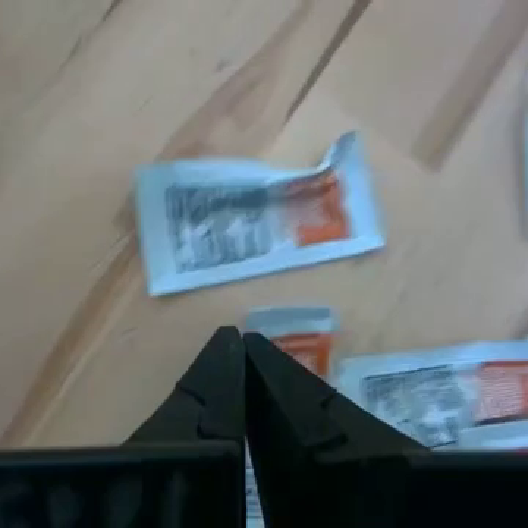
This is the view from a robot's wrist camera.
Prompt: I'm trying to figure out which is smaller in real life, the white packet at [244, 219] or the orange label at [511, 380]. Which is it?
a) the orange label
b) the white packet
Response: a

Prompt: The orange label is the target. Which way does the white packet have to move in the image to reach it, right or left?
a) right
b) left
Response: a

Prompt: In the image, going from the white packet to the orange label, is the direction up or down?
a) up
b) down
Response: b

